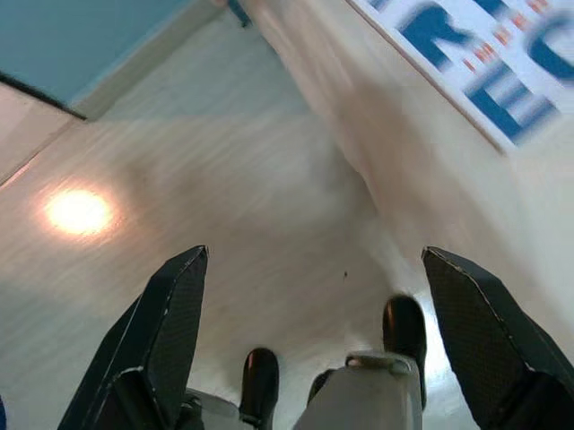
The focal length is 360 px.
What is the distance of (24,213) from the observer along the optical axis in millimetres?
961

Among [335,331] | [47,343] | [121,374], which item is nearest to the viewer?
[121,374]

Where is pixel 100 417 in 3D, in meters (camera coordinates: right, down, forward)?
(-0.031, 0.034, 0.060)

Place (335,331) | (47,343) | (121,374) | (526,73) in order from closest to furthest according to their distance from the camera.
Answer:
(121,374)
(526,73)
(335,331)
(47,343)

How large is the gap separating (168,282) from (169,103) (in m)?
0.900

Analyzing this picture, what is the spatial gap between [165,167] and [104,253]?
9.71 inches

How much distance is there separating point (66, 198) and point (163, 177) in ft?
0.941

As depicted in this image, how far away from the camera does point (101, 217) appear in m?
0.877

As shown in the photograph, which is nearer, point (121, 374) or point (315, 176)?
point (121, 374)

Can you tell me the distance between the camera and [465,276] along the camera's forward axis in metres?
0.087

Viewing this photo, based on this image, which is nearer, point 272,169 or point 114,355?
point 114,355

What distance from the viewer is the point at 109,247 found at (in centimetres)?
85.1

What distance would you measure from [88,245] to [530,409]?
0.962m

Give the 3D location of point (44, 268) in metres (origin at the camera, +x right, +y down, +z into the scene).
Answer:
(-0.606, 0.144, 0.901)

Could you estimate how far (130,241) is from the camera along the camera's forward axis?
0.838 metres

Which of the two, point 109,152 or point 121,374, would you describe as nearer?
point 121,374

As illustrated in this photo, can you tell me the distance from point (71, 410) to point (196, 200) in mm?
771

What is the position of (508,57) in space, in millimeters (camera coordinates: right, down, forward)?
(110, -76, 179)

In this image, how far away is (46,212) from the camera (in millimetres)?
935

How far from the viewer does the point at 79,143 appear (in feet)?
3.138

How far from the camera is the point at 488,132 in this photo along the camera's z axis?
0.181 meters

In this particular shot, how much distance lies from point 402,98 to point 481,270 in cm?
15.0

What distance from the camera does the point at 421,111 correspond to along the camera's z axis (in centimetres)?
20.6
